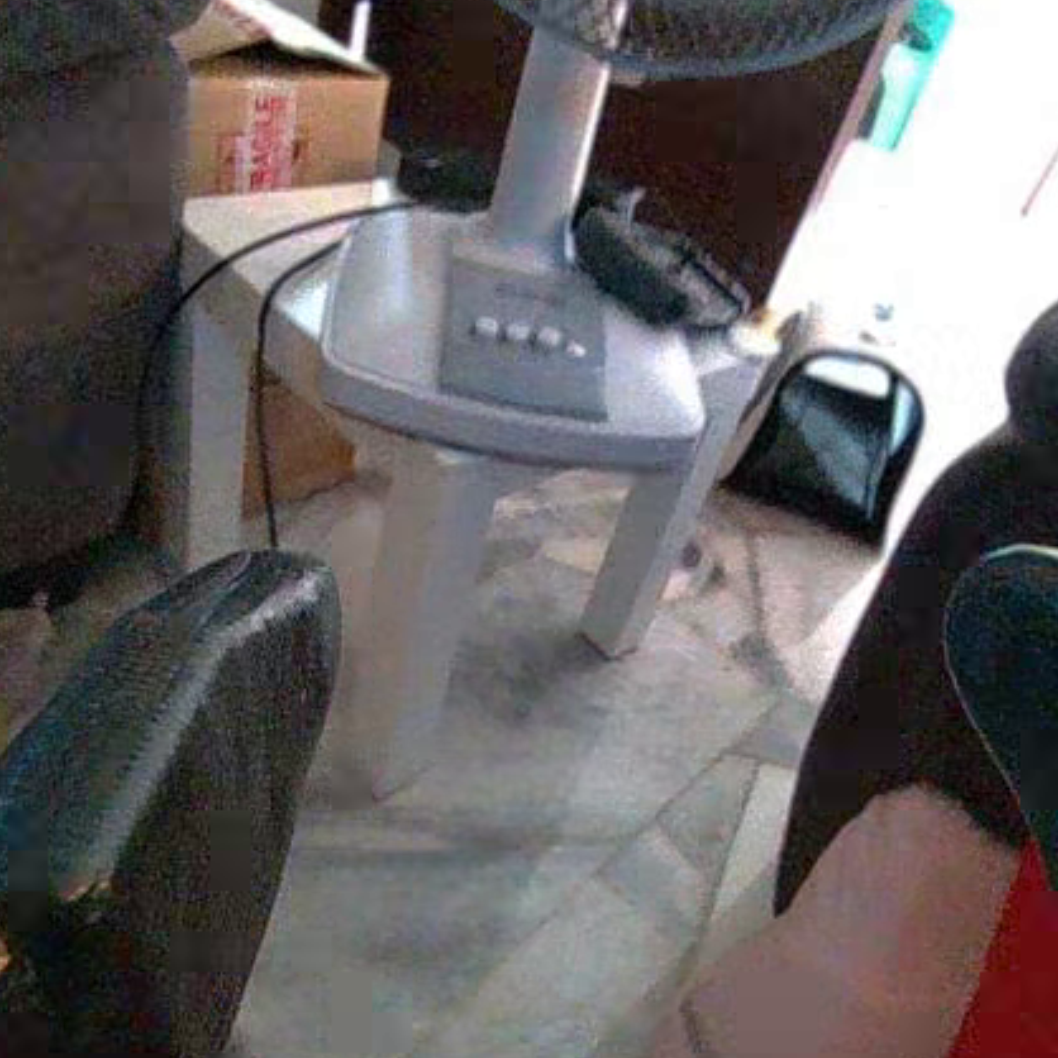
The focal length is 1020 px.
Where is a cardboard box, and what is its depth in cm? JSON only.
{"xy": [284, 102], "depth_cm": 82.3}
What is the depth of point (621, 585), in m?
0.95
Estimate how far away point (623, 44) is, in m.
0.51
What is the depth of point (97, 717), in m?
0.07
